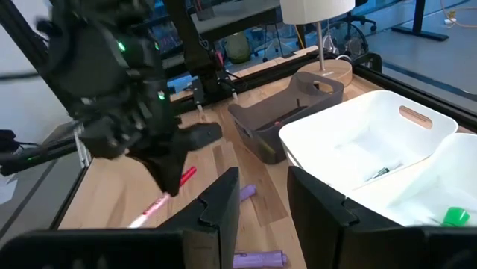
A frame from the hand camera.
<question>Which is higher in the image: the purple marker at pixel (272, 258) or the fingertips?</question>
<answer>the fingertips</answer>
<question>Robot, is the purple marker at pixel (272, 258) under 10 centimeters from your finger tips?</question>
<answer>nope</answer>
